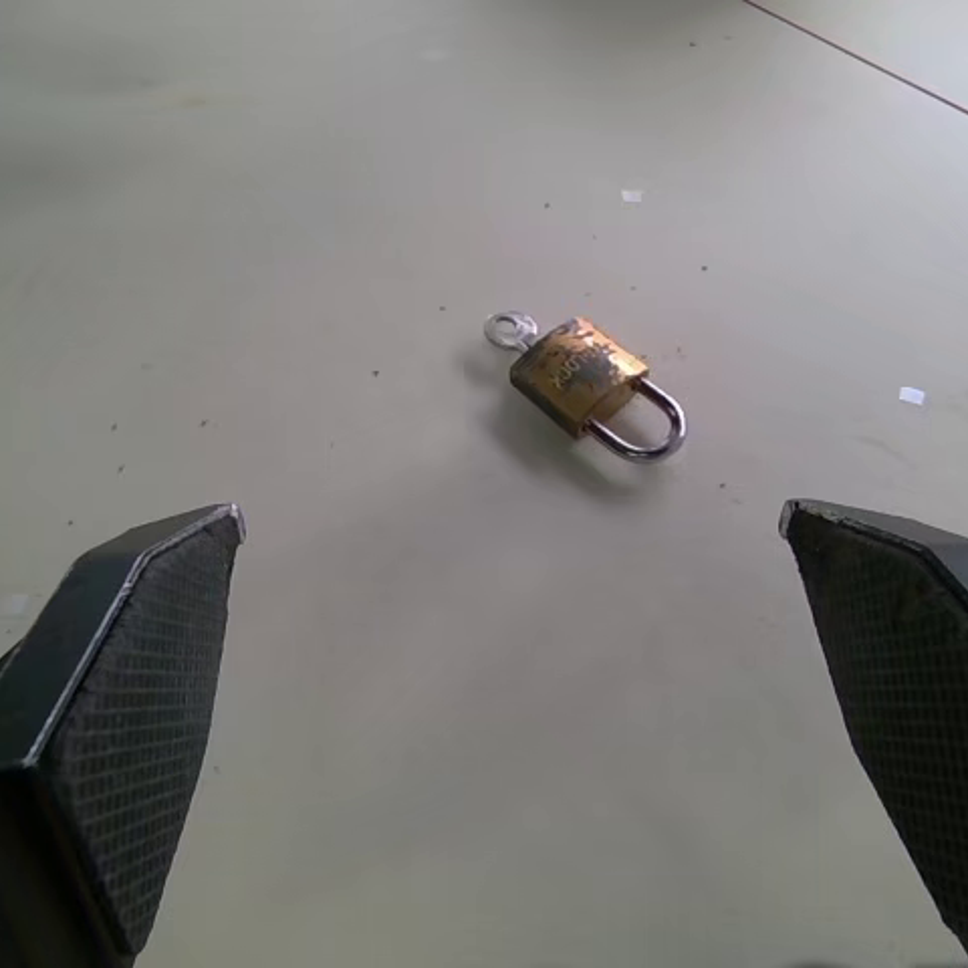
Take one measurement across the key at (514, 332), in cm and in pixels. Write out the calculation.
Real size: about 1.4 cm
Edges: (485, 332), (537, 332)
Size in pixels = 537 - 485 = 52 px
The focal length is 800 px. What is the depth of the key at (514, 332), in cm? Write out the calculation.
Depth = focal length * real size / size in pixels = 800 * 1.4 / 52 = 21.5 cm
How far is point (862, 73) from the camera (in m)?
0.258
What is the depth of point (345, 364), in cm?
20.4
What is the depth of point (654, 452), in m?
0.182
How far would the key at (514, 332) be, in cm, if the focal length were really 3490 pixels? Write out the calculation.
Depth = focal length * real size / size in pixels = 3490 * 1.4 / 52 = 94.0 cm
